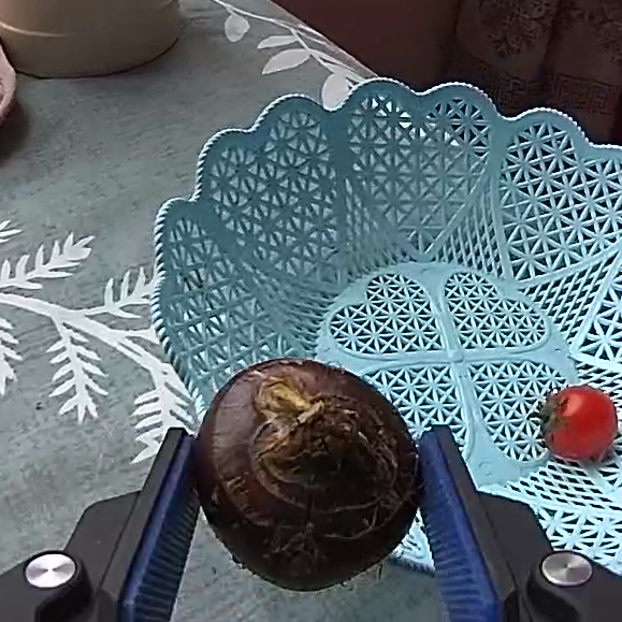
Looking at the picture, what's the actual width of the dark round fruit @ (305, 460)?
A. 1.1 inches
B. 2.1 inches
C. 1.5 inches
D. 3.0 inches
C

What's the distance between the red tomato @ (580, 421) and the dark round fruit @ (305, 460)?
A. 10.5 inches
B. 5.4 inches
C. 2.8 inches
B

Do you think the red tomato @ (580, 421) or the dark round fruit @ (305, 460) is closer to the camera?
A. the red tomato
B. the dark round fruit
B

